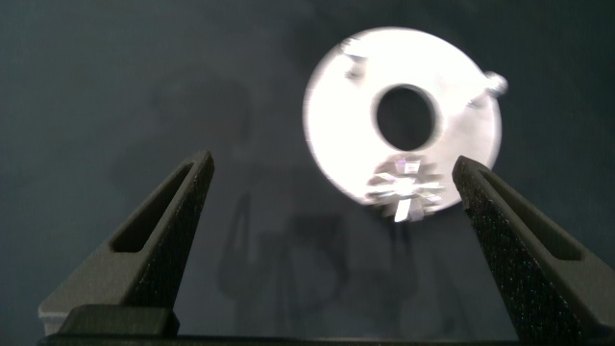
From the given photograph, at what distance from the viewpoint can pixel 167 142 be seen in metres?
0.21

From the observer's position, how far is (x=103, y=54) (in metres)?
0.21

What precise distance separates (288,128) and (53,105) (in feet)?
0.51

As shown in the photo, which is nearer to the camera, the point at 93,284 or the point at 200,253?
the point at 93,284

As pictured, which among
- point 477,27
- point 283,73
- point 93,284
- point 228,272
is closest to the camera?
point 93,284

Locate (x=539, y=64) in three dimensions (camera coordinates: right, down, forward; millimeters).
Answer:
(182, -84, 241)

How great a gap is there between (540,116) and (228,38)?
0.24 metres

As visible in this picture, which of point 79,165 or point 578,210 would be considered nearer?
point 79,165

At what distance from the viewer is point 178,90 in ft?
0.70

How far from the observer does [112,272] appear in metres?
0.07

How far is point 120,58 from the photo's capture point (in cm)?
21.4

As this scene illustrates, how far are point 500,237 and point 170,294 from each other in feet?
0.32

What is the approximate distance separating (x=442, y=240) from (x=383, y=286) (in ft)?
0.17

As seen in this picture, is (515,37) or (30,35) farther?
(515,37)

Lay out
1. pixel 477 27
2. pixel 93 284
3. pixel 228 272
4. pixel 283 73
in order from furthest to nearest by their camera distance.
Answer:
pixel 477 27 → pixel 283 73 → pixel 228 272 → pixel 93 284

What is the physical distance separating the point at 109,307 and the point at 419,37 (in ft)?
0.78

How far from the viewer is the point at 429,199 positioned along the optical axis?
202mm

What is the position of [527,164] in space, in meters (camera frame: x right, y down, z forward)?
(0.161, -0.006, 0.227)

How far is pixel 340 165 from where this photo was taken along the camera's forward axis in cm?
21.0

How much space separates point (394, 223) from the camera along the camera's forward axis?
21.1 centimetres

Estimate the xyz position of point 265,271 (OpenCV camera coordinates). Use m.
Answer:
(-0.026, 0.063, 0.199)

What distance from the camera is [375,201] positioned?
203mm

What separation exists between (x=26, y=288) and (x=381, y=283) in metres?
0.22
